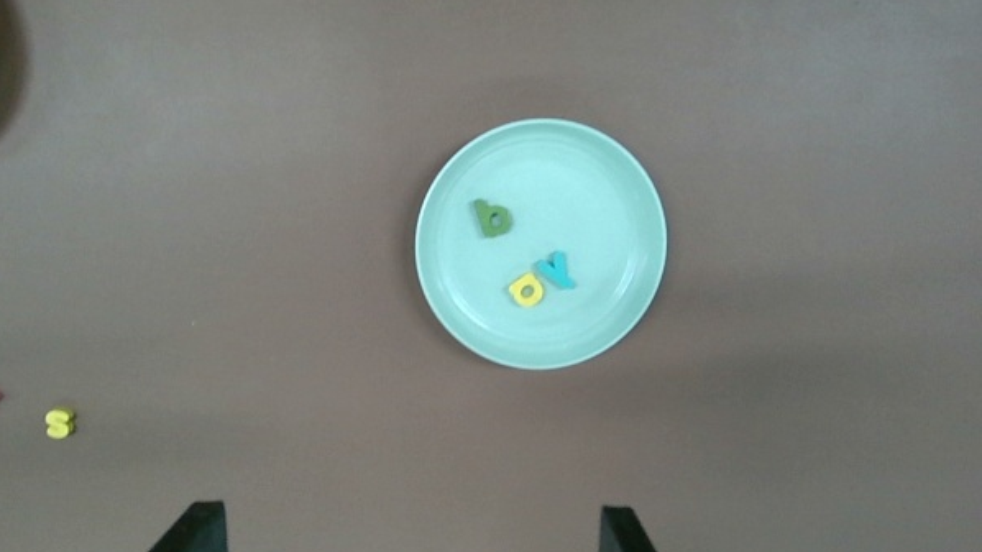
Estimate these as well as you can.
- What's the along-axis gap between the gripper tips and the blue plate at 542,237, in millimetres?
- 365 mm.
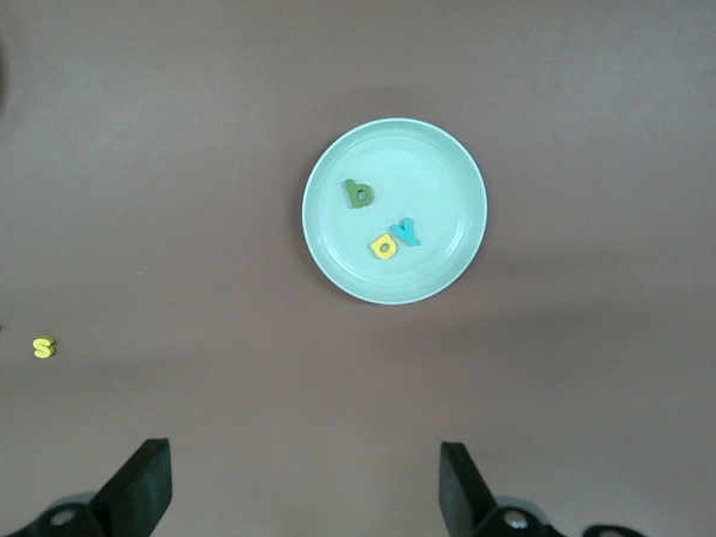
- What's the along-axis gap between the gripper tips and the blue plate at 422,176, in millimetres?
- 353 mm.
